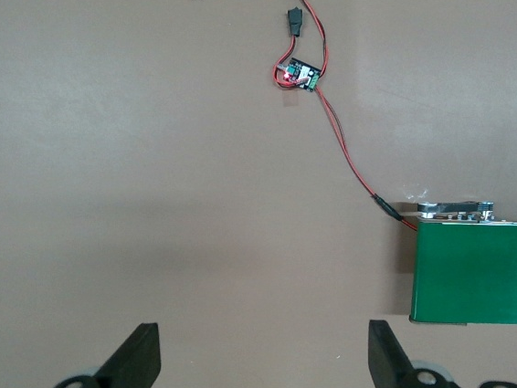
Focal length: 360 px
left or right from the fingertips to the small circuit board at (298, 74): Right
the small circuit board at (298, 74) approach depth from the fingertips: 0.385 metres
TCP vertical move in camera frame for the small circuit board at (298, 74): Up
